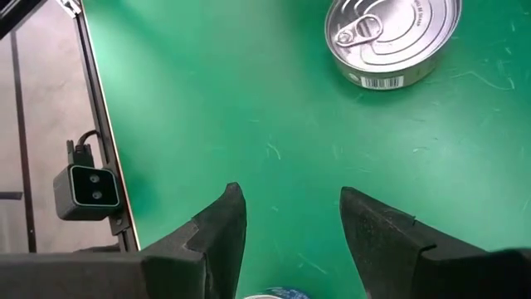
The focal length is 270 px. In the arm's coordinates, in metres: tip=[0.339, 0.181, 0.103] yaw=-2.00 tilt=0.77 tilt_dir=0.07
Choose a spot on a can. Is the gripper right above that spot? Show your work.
Can: at (387, 34)
Spot straight below the gripper: (342, 213)
Error right in the image: about 0.046 m
Error up in the image: about 0.116 m
Image right, in the arm's axes = (cos(yaw), sin(yaw)) = (cos(-2.00), sin(-2.00)) = (-0.416, -0.909)
Image up, in the arm's axes = (-sin(yaw), cos(yaw)) = (0.909, -0.416)
Move = error right * image right + error up * image up = 0.046 * (-0.416, -0.909) + 0.116 * (0.909, -0.416) = (0.086, -0.090) m
Goal = tip + move = (0.339, 0.181) + (0.086, -0.090) = (0.425, 0.091) m
Distance to move = sqrt(0.086^2 + (-0.090)^2) = 0.124 m
Lined up (within 0.02 m)? 0.124 >= 0.02, so no
